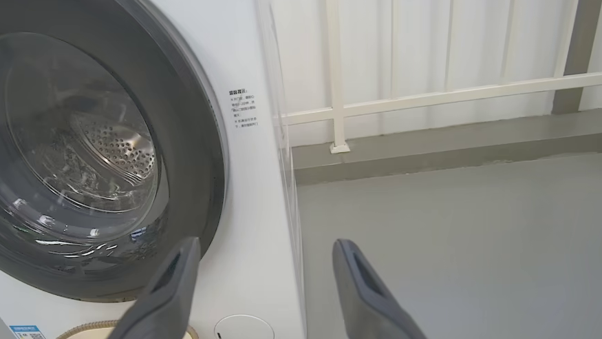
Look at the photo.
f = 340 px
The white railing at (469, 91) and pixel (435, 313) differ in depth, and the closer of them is pixel (435, 313).
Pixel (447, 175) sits 120.2cm from the camera.
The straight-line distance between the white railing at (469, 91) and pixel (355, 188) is 50.2cm.
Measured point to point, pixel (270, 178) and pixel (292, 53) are 83.9cm apart.
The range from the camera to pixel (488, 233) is 89.0cm.
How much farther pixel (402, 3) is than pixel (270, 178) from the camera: 71.5cm.
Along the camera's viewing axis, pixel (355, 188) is 119.5cm out.
